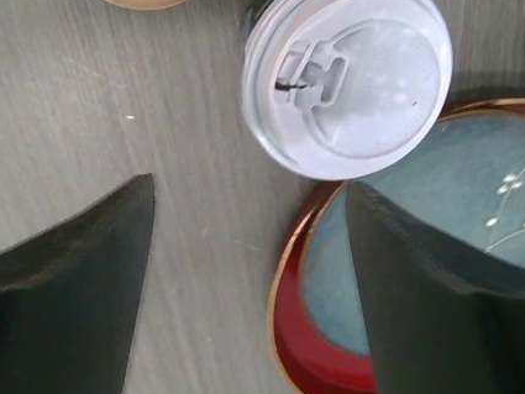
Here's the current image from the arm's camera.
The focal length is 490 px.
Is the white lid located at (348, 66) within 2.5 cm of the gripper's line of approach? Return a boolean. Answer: False
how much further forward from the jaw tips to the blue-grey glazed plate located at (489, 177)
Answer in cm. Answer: 11.1 cm forward.
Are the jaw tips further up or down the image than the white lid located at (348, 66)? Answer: The jaw tips are further down in the image.
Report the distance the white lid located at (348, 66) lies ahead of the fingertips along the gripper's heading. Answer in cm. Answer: Estimated 5.7 cm.
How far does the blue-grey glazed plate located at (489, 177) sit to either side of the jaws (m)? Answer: Probably 0.166 m right.
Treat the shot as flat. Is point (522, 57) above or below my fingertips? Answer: In the shot, point (522, 57) is above the fingertips.
